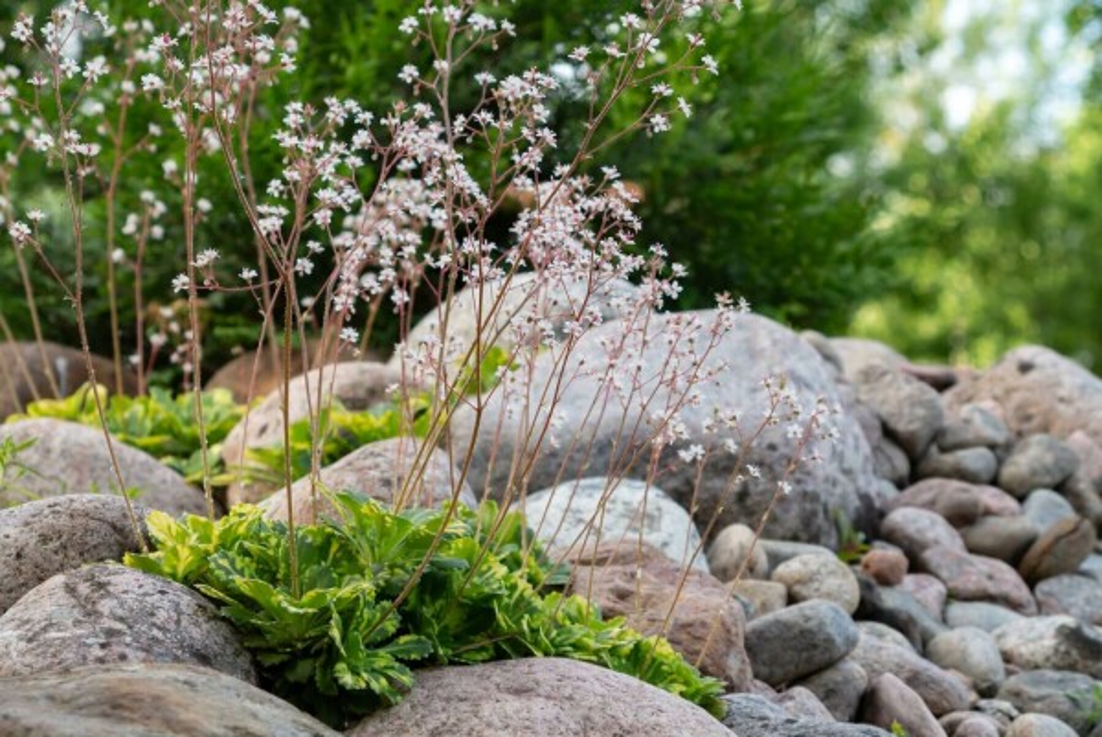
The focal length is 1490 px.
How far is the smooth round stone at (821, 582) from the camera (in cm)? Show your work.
Opposite edges: (771, 573), (860, 594)
True size ≈ 38.6 cm
Apparent size = sqrt((860 - 771)^2 + (594 - 573)^2) = 91 px
Depth = focal length * true size / apparent size = 1490 * 38.6 / 91 = 632.0 cm
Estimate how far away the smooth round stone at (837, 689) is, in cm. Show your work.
Opposite edges: (807, 677), (853, 719)
True size ≈ 22.8 cm
Apparent size = sqrt((853 - 807)^2 + (719 - 677)^2) = 62 px
Depth = focal length * true size / apparent size = 1490 * 22.8 / 62 = 547.9 cm
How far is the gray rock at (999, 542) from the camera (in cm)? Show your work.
Opposite edges: (961, 535), (1039, 533)
True size ≈ 40.1 cm
Apparent size = sqrt((1039 - 961)^2 + (535 - 533)^2) = 78 px
Depth = focal length * true size / apparent size = 1490 * 40.1 / 78 = 766.0 cm
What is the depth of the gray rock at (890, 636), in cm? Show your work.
Opposite edges: (857, 626), (913, 644)
True size ≈ 24.2 cm
Apparent size = sqrt((913 - 857)^2 + (644 - 626)^2) = 59 px
Depth = focal length * true size / apparent size = 1490 * 24.2 / 59 = 611.2 cm
